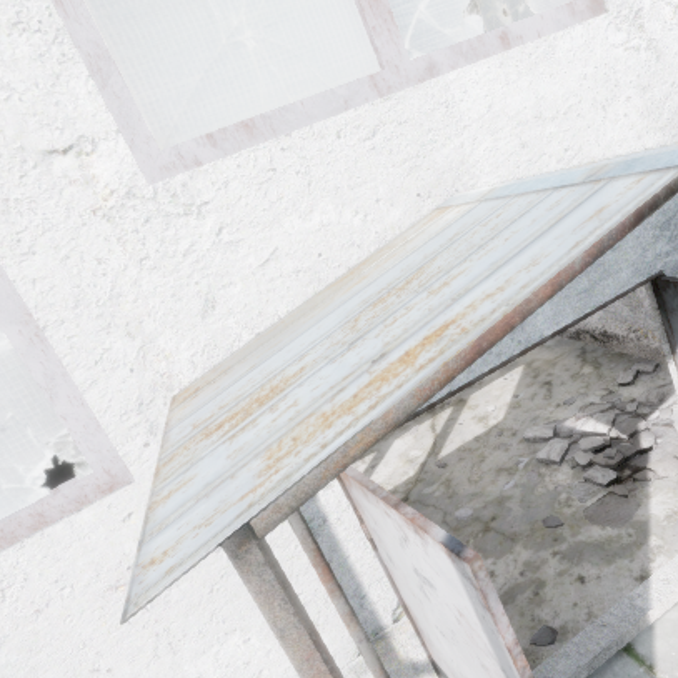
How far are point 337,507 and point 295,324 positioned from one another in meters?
1.13

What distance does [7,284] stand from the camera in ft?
7.96

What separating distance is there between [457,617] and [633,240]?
2.37m

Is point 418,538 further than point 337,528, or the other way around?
point 337,528

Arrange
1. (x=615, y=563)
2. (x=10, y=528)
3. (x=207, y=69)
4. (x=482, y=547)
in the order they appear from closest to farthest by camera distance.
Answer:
1. (x=10, y=528)
2. (x=615, y=563)
3. (x=482, y=547)
4. (x=207, y=69)

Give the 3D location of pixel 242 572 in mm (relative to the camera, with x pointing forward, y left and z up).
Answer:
(1171, 189, -479)

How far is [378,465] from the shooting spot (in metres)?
7.17

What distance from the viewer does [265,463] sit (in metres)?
1.25

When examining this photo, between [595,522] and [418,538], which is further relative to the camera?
[595,522]

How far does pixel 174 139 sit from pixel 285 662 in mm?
17271

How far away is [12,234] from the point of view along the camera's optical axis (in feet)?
7.77

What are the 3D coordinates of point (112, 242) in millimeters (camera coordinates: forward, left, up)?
(2452, 961, 427)

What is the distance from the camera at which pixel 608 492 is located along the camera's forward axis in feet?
15.5

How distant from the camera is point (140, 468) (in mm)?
2639

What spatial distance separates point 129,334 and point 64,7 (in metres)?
1.37

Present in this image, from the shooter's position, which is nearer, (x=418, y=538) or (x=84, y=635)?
(x=418, y=538)

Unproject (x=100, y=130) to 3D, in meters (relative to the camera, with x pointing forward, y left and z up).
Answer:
(2.37, 0.99, 0.89)

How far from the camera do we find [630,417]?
554 centimetres

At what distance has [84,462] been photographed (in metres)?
13.8

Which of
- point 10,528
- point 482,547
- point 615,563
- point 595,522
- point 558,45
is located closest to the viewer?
point 10,528

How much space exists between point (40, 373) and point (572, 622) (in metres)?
3.77

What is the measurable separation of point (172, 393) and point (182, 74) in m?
11.0

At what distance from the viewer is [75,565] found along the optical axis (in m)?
2.65
